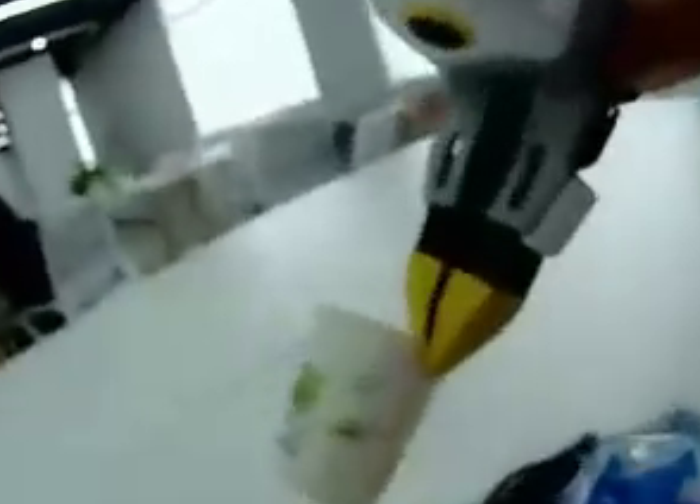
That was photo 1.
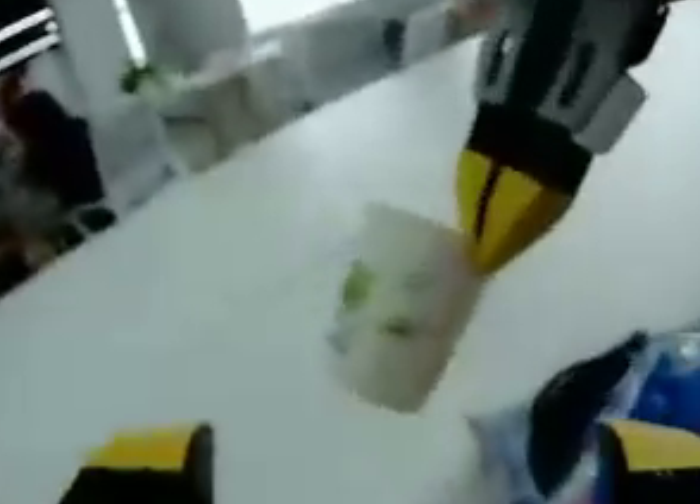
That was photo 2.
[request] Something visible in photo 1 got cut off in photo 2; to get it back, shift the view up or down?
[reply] up
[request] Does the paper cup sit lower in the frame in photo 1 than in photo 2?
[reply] yes
